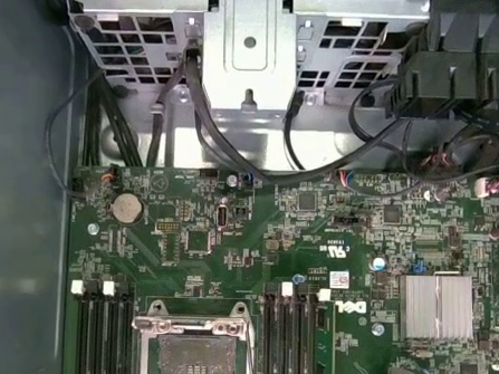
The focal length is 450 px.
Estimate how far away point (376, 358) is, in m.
0.294
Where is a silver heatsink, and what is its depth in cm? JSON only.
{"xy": [435, 301], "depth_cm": 28.8}
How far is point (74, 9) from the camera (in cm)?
23.7
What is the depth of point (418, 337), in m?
0.293
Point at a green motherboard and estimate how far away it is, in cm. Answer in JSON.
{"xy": [210, 276], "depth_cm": 30.0}
